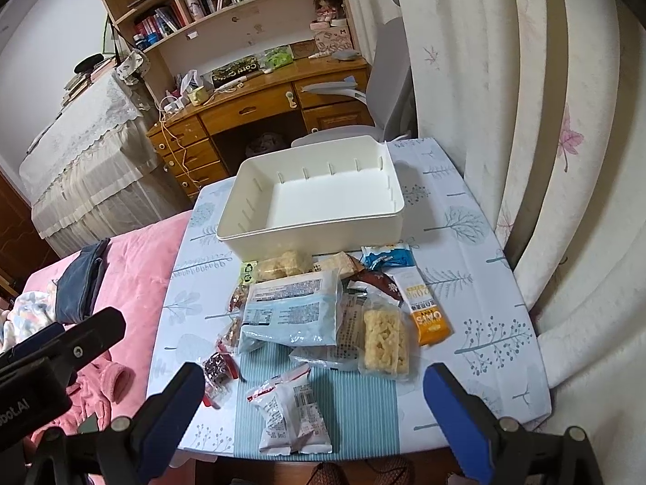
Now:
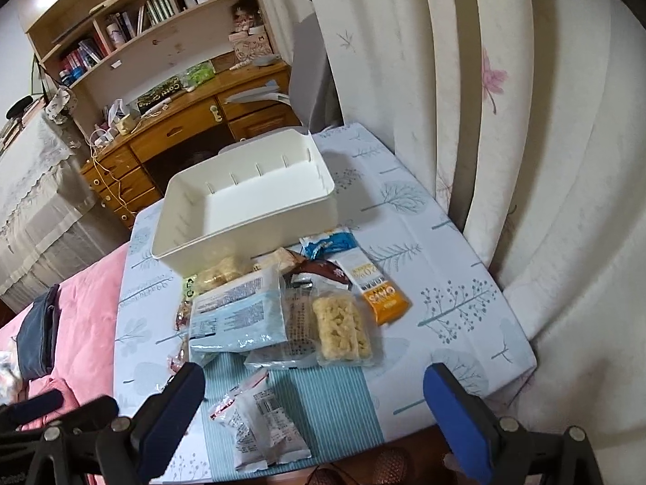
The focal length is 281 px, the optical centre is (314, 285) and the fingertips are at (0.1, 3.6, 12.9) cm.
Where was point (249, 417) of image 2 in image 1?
[286, 407]
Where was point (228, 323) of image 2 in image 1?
[282, 316]
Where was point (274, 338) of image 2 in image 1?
[324, 340]
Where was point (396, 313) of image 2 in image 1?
[438, 338]
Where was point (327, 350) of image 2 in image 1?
[369, 361]
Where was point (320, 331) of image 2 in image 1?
[366, 341]
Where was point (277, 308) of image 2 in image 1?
[332, 313]
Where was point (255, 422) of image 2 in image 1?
[290, 412]
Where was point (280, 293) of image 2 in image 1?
[336, 298]
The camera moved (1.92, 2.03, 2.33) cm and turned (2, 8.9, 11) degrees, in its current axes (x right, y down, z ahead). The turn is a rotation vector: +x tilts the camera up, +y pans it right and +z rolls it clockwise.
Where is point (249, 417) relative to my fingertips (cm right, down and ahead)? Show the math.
In image 1: (286, 407)
Lens distortion: too large to triangulate
Estimated depth ≈ 27.8 cm
Right of the camera ≈ -7.1 cm
Down from the camera ≈ 14.4 cm
From the fingertips = (right, down, depth) - fingertips = (-7.1, 14.4, 27.8) - (0.1, 3.6, 12.9) = (-7.2, 10.8, 14.9) cm
Between the fingers? no
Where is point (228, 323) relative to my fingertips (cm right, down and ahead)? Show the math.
In image 1: (282, 316)
Lens distortion: too large to triangulate
Estimated depth ≈ 33.3 cm
Right of the camera ≈ -10.7 cm
Down from the camera ≈ 4.7 cm
From the fingertips = (right, down, depth) - fingertips = (-10.7, 4.7, 33.3) - (0.1, 3.6, 12.9) = (-10.8, 1.1, 20.4) cm
Between the fingers? no
